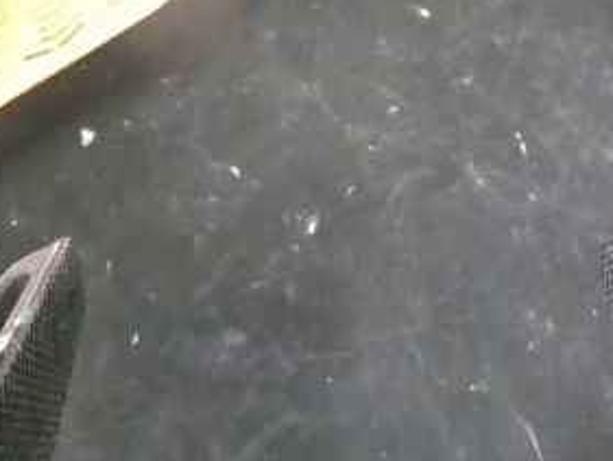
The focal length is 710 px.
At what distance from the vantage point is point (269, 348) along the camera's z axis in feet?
0.807

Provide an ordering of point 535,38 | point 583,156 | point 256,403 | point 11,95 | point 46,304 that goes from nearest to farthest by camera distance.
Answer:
1. point 46,304
2. point 256,403
3. point 11,95
4. point 583,156
5. point 535,38

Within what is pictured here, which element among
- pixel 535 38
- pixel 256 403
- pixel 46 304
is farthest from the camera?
pixel 535 38

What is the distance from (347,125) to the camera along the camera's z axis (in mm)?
293

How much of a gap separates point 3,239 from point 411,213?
15.3 centimetres

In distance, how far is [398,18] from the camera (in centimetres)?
32.4

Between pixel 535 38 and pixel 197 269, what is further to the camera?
pixel 535 38

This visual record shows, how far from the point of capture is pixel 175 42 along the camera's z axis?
292mm

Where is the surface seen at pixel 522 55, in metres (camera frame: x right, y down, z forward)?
(0.098, -0.079, 0.331)

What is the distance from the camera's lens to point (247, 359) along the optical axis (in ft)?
0.796

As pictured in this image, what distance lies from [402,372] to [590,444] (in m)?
0.075

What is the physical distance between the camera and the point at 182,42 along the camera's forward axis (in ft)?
0.961

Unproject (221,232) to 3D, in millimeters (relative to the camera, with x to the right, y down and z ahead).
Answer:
(-32, 1, 261)

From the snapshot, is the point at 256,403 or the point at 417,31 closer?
the point at 256,403

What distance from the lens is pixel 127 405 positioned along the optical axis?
229 millimetres

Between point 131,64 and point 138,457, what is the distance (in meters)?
0.153

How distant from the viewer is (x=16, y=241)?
0.244 metres

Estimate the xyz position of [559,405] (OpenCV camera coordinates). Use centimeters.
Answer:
(9.4, 6.5, 26.0)

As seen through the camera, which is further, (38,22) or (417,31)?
(417,31)

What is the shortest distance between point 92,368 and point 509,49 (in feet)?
0.757

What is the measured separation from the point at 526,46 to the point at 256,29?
0.127 metres

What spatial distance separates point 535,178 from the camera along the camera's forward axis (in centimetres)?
30.2

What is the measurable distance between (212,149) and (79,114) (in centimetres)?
5.2
